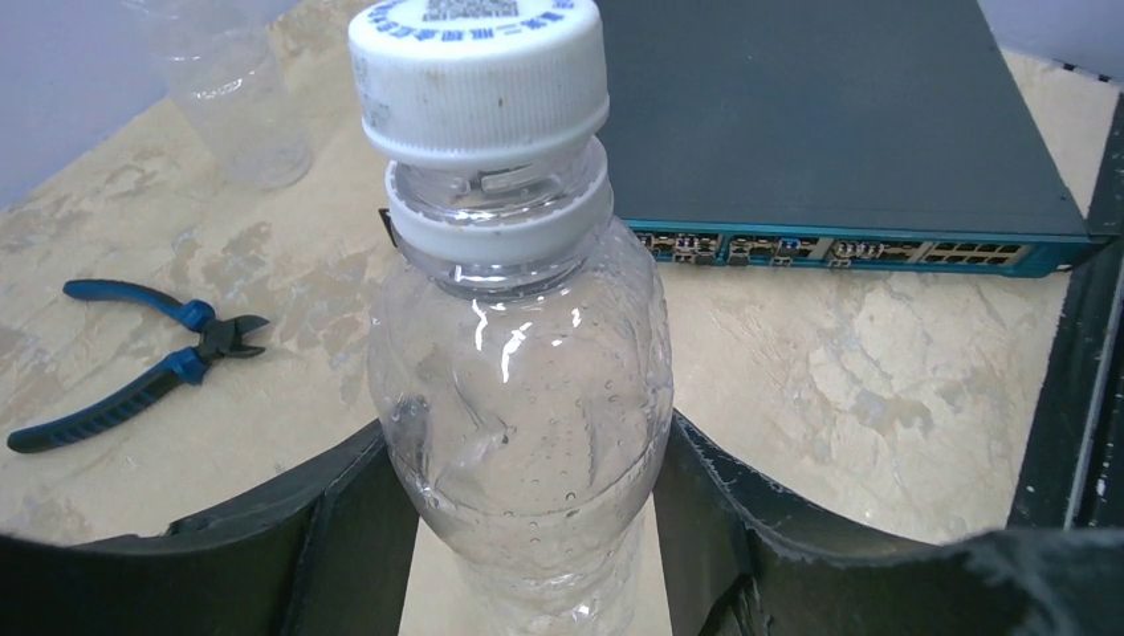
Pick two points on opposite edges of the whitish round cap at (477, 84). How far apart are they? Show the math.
Physical size ≈ 2.9 cm
Endpoints: (357, 84), (606, 84)
Size in pixels = 606 - 357 = 249 px
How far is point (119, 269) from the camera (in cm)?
41.0
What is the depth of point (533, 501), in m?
0.096
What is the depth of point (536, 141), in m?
0.064
